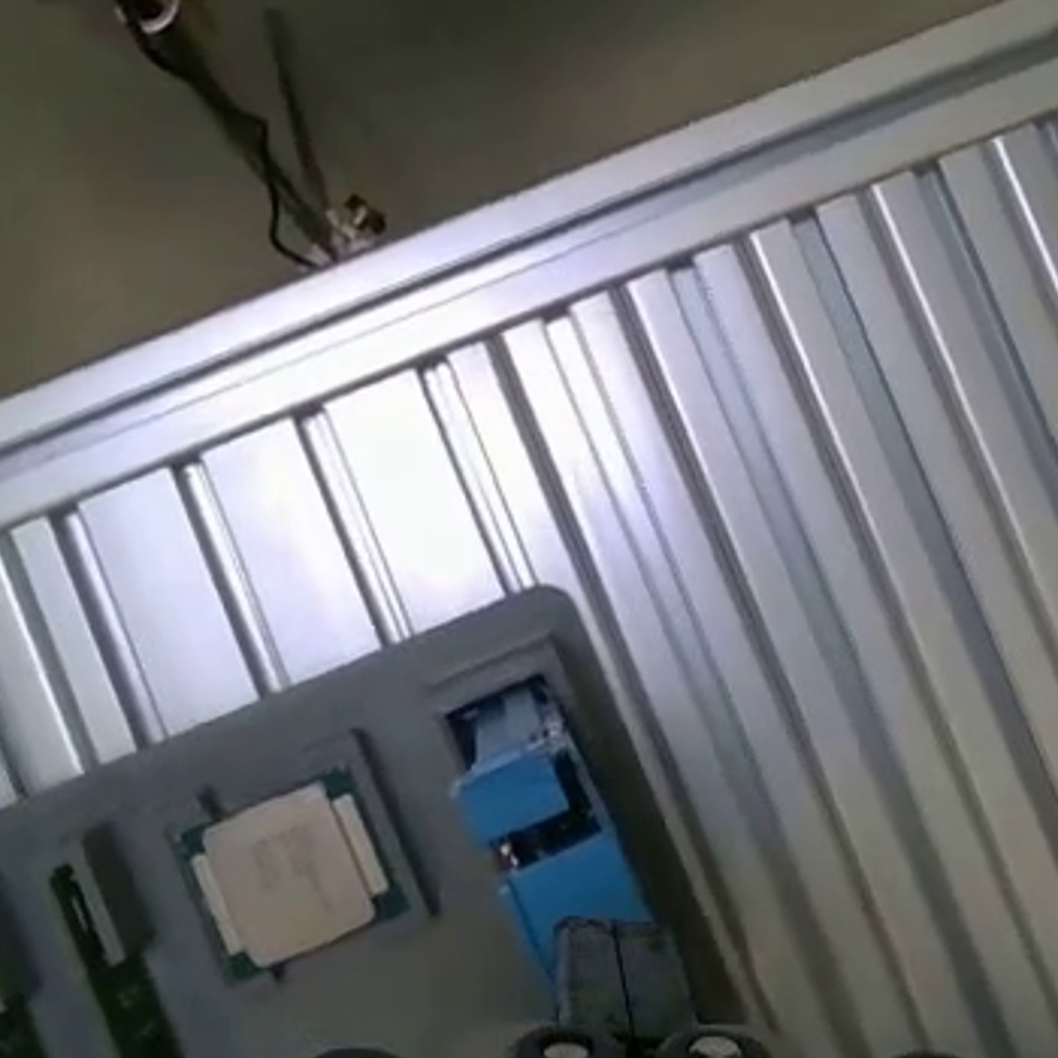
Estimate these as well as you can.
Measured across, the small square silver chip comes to fifty millimetres.
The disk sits one hundred eighty-seven millimetres from the camera.
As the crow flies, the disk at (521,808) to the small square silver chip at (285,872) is one hundred sixty-one millimetres.
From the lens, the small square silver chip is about three hundred twenty-five millimetres away.
